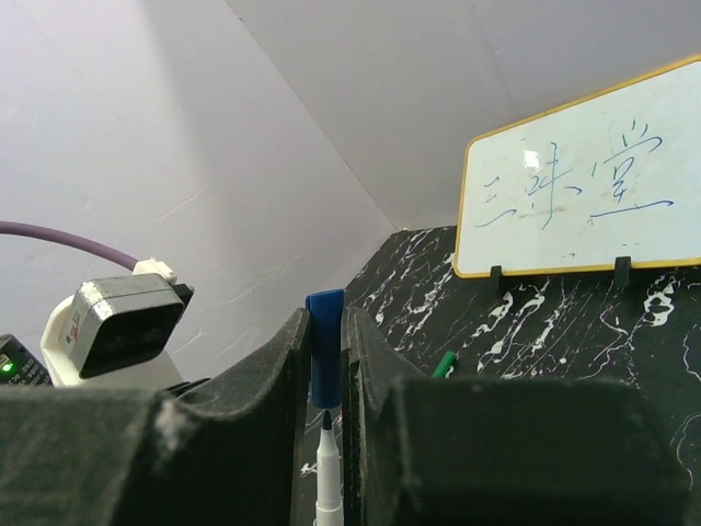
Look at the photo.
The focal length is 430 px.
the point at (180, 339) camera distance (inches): 28.9
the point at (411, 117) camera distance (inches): 28.1
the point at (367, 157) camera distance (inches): 33.7
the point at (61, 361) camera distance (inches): 7.4
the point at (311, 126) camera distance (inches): 34.3
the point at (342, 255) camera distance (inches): 35.5
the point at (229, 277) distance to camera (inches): 30.7
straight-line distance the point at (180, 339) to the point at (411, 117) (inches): 21.3
